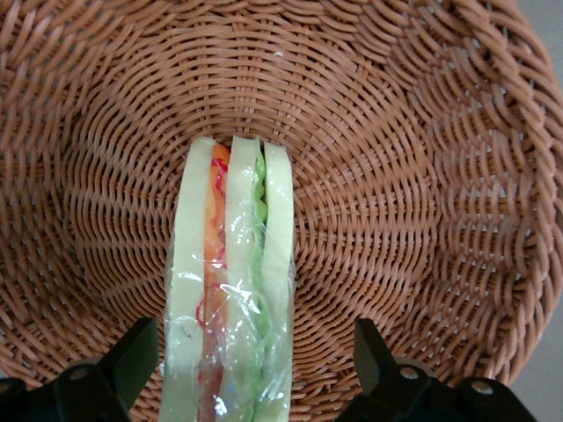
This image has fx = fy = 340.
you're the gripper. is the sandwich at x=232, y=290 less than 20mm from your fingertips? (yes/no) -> no
